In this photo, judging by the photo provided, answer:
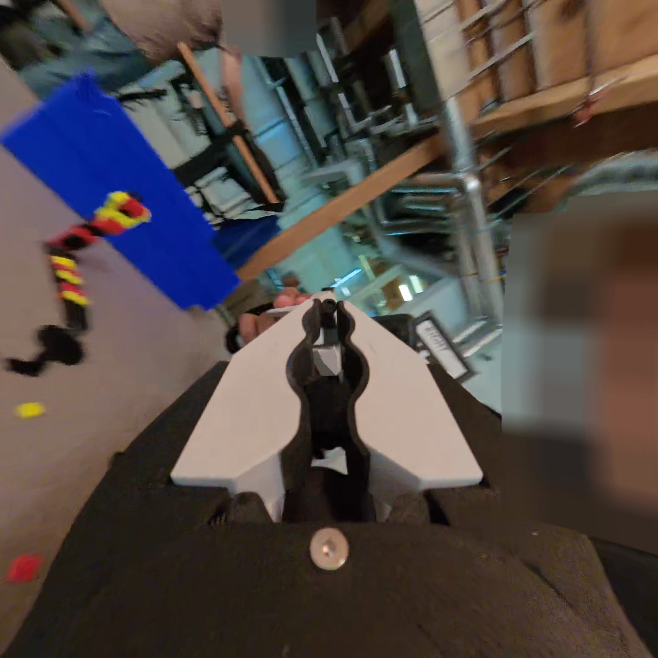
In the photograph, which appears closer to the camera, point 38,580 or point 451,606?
point 451,606

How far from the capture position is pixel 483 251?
2744mm

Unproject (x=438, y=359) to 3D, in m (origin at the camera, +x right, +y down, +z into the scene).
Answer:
(0.351, 0.098, 1.005)

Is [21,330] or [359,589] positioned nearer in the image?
[359,589]

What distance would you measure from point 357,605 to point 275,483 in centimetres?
3.0

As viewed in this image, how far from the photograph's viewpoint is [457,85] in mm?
2362

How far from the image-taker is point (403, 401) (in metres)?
0.081

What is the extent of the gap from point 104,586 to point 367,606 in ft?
0.133

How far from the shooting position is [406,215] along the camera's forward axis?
4.144 meters

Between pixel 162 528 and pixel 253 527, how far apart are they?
0.057ft

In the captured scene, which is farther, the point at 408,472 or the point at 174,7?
the point at 174,7

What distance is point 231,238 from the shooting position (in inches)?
74.99

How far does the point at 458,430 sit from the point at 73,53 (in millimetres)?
2240

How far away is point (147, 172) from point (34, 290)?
20.6 centimetres

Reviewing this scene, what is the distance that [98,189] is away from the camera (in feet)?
1.207

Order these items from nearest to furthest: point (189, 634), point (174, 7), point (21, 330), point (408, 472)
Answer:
point (189, 634)
point (408, 472)
point (21, 330)
point (174, 7)

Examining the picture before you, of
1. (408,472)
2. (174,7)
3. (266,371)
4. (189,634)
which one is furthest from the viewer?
(174,7)

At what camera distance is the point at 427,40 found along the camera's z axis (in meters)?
2.181

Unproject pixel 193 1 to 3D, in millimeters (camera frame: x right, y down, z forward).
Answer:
(-594, -1439, 1426)

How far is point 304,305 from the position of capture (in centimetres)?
12.5

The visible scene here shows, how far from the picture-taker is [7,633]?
113 millimetres

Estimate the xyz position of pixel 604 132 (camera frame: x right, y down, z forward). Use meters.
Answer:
(2.042, -1.445, 2.320)

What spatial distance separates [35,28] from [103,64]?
3.381 meters
